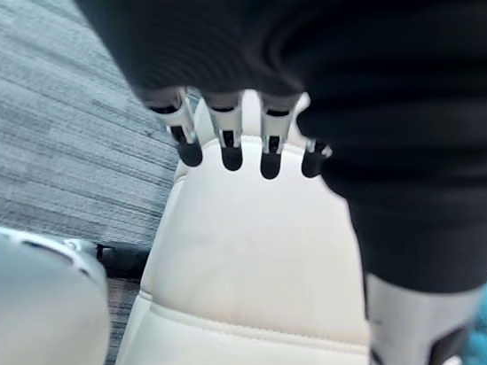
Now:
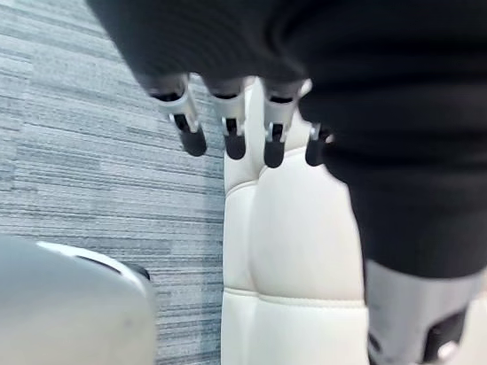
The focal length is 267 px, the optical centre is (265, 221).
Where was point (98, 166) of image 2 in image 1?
[47, 131]
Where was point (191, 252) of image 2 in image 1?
[124, 243]
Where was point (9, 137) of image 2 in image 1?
out of view
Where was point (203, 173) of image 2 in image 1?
[163, 163]
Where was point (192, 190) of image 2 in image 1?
[145, 177]
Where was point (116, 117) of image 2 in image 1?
[84, 87]
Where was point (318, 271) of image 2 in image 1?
[190, 285]
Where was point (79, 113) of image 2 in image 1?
[44, 74]
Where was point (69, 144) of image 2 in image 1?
[23, 102]
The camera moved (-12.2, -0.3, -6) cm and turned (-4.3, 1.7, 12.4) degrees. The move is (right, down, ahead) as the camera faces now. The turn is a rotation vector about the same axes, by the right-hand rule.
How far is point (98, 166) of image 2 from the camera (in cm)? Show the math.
In image 1: (47, 131)
Lens distortion: small
Without the rotation = (47, 131) rotated by (4.3, -1.7, -12.4) degrees = (11, 158)
Parallax in x = 11 − 98 = -87 px
Pixels from centre = 11 − 265 = -254 px
Depth = (focal length × move right − pixels from centre × move ahead) ÷ parallax = (267 × (-12.2) − (-254) × (-6)) ÷ (-87) = (-3257.4 − 1524) ÷ (-87) = -4781.4 ÷ (-87) = 55.0 cm
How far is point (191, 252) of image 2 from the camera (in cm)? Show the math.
In image 1: (124, 243)
Lens distortion: small
Without the rotation = (124, 243) rotated by (4.3, -1.7, -12.4) degrees = (121, 254)
Parallax in x = 121 − 191 = -70 px
Pixels from centre = 121 − 265 = -144 px
Depth = (focal length × move right − pixels from centre × move ahead) ÷ parallax = (267 × (-12.2) − (-144) × (-6)) ÷ (-70) = (-3257.4 − 864) ÷ (-70) = -4121.4 ÷ (-70) = 58.9 cm
